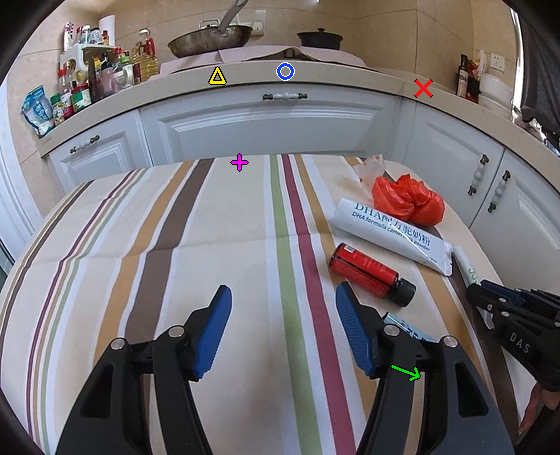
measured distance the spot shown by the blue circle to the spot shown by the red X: 16in
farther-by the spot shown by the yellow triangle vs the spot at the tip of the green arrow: 11in
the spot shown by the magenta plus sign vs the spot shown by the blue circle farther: the spot shown by the blue circle
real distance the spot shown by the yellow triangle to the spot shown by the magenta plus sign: 11in
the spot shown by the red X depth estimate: 16in
